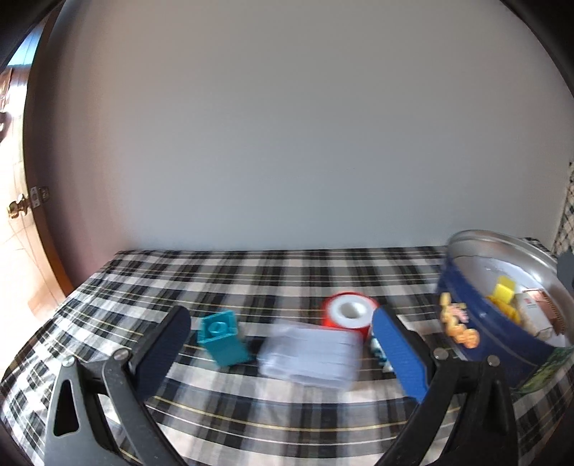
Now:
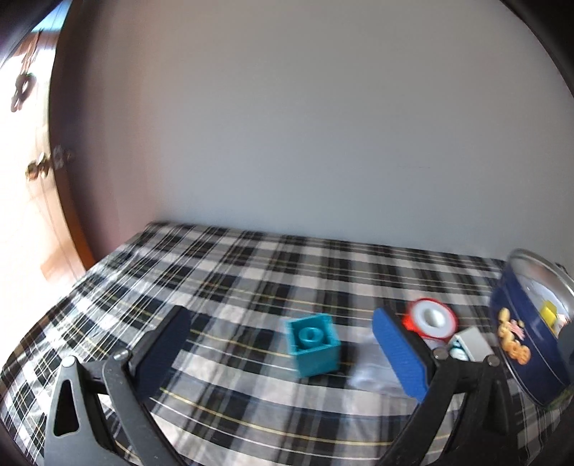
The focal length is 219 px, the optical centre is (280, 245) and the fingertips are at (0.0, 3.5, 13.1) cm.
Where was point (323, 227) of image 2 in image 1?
[270, 240]
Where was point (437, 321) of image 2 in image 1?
[358, 313]
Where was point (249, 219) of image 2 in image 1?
[199, 241]
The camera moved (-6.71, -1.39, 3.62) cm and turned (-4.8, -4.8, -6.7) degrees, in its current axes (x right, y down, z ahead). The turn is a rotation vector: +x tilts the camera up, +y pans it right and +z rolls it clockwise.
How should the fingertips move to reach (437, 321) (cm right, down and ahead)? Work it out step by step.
Match in image 1: (358, 313)
Lens distortion: too large to triangulate
Depth ≈ 16.5 cm
Right of the camera ≈ 15.4 cm
Down from the camera ≈ 7.5 cm
Offset = (right, down, depth) − fingertips = (15.4, 7.5, 16.5) − (0.0, 3.5, 13.1) = (15.4, 4.0, 3.4) cm
Would the fingertips close on that exact spot? no
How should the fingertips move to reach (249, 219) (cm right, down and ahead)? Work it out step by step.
Match in image 1: (199, 241)
Lens distortion: too large to triangulate
Depth ≈ 37.2 cm
Right of the camera = (x − centre x) × depth ÷ focal length = (249 − 280) × 37.2 ÷ 219 = -5.3 cm
Down from the camera = (y − centre y) × depth ÷ focal length = (219 − 245) × 37.2 ÷ 219 = -4.4 cm
Offset = (right, down, depth) − fingertips = (-5.3, -4.4, 37.2) − (0.0, 3.5, 13.1) = (-5.3, -7.9, 24.1) cm
Would the fingertips close on that exact spot? no
